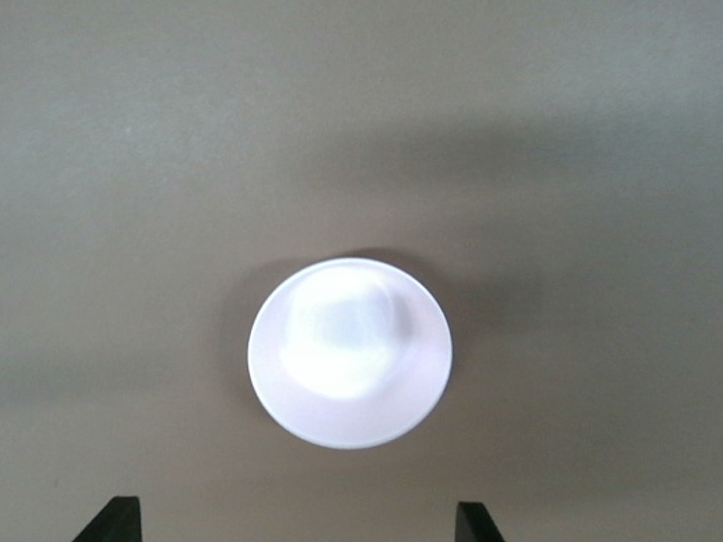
The physical width of the white bowl comes out to 4.8 in.
